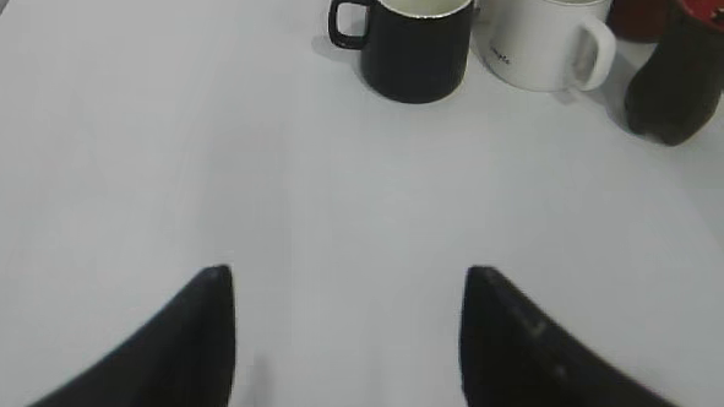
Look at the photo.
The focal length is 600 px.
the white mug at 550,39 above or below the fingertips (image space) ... above
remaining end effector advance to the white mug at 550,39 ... 15 inches
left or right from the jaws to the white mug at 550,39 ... right
